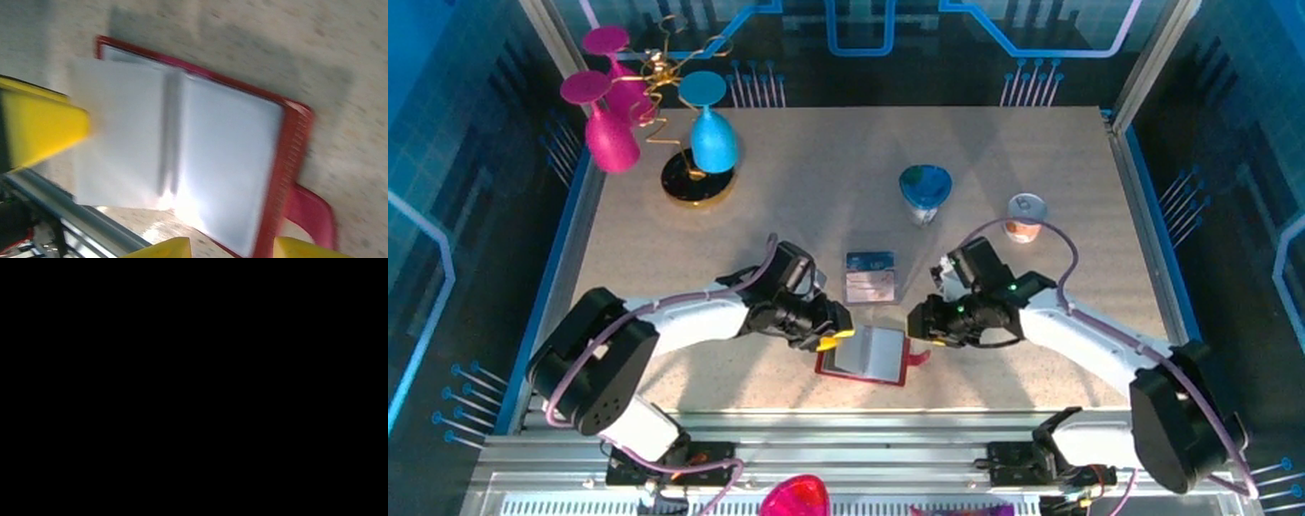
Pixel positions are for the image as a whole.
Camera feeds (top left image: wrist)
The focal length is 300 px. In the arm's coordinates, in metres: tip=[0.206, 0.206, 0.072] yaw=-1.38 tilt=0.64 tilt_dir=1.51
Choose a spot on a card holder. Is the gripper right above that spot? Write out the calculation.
Card holder: pixel (291, 153)
Where the gripper would land: (311, 179)
Offset right in the image ~ -0.008 m
Offset up in the image ~ 0.013 m
Image right, in the arm's axes = (cos(yaw), sin(yaw)) = (cos(-1.38), sin(-1.38)) = (0.190, -0.982)
Image up, in the arm's axes = (-sin(yaw), cos(yaw)) = (0.982, 0.190)
Move = offset right * image right + offset up * image up = -0.008 * (0.190, -0.982) + 0.013 * (0.982, 0.190) = (0.011, 0.010) m
Goal = tip + move = (0.206, 0.206) + (0.011, 0.010) = (0.217, 0.216) m
Length of the move = sqrt(0.011**2 + 0.010**2) = 0.015 m
Lined up (within 0.02 m)? 0.015 < 0.02, so yes
